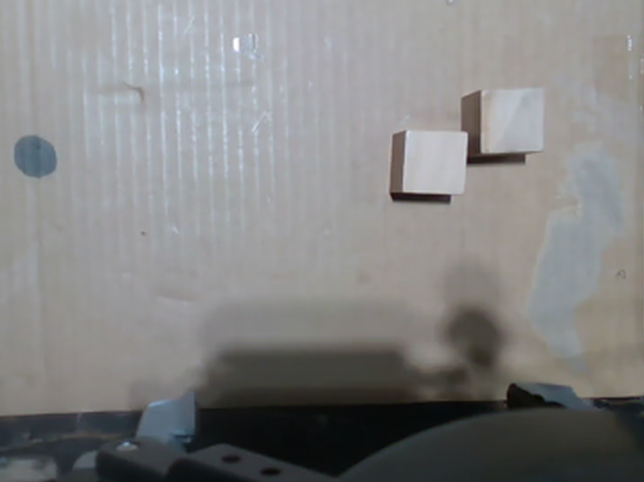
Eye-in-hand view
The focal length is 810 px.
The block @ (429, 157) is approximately 3 centimeters in width.
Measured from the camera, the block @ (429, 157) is 39 centimeters away.
